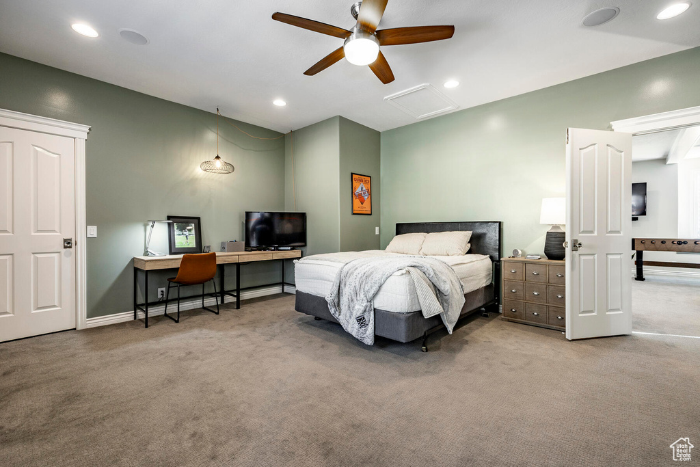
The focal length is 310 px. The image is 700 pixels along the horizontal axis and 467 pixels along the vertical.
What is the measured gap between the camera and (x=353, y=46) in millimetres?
2252

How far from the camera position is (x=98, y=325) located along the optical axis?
3.56 metres

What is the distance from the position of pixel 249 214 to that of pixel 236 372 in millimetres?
2821

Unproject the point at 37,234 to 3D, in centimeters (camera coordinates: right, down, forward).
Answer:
(-325, 1, 323)

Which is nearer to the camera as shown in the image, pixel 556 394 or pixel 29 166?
pixel 556 394

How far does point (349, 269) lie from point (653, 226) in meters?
3.78

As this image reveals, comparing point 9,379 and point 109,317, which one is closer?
point 9,379

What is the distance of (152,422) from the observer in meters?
1.76

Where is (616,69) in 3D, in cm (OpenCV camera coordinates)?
(289, -178, 337)

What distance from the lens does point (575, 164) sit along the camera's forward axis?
9.92 ft

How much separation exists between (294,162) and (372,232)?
6.03 feet

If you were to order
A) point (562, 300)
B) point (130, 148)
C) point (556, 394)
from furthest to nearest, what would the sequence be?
point (130, 148), point (562, 300), point (556, 394)

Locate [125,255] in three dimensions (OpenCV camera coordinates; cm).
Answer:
(-275, 27, 381)

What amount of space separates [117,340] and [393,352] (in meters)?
2.72

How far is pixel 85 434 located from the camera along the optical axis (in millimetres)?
1655

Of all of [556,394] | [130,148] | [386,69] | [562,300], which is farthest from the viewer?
[130,148]

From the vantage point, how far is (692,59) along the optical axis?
118 inches

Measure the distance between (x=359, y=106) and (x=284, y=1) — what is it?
213cm

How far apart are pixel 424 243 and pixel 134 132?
403 centimetres

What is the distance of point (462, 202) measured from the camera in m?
4.56

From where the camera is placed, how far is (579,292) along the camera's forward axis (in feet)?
9.95

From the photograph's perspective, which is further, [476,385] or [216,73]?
[216,73]

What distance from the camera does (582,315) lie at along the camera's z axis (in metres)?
3.02
